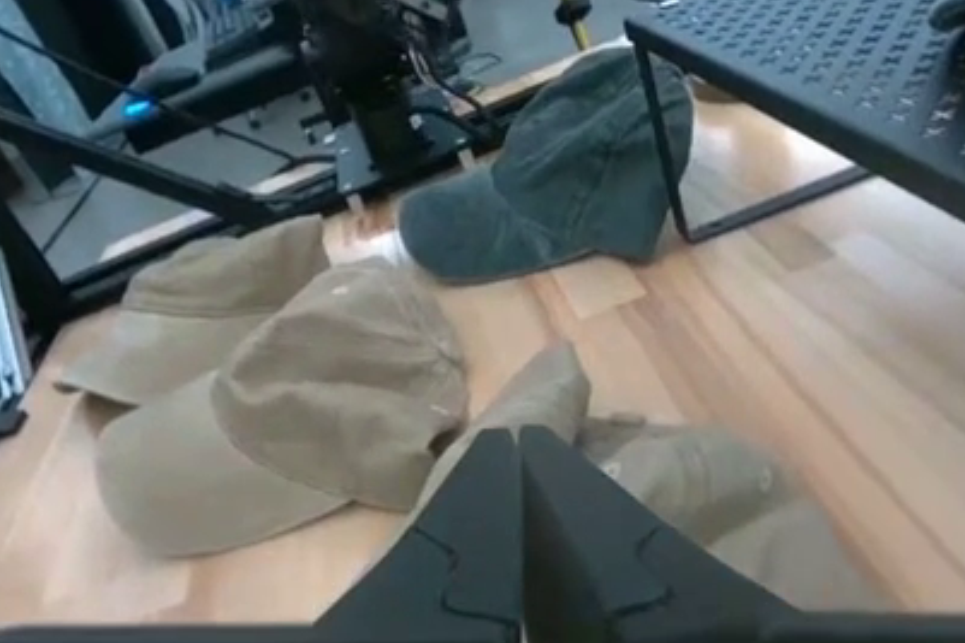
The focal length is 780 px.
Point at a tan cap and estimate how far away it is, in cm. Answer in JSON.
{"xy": [696, 475], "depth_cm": 28.5}
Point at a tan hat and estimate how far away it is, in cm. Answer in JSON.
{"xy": [198, 299], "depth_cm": 55.7}
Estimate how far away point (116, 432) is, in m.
0.431
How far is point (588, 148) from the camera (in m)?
0.492
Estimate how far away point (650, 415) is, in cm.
36.7
